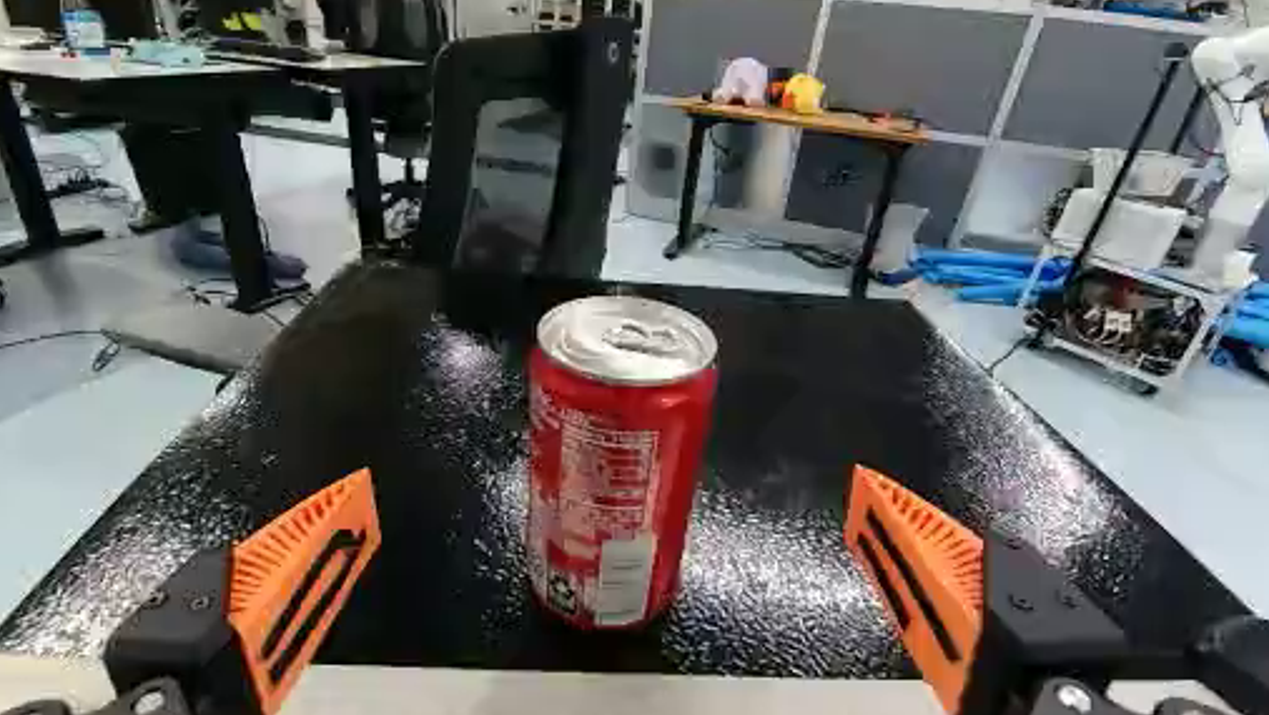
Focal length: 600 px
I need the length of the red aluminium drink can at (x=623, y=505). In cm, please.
About 11.6 cm, I think.
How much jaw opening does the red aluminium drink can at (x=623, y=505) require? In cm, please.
Looks like 5.5 cm.
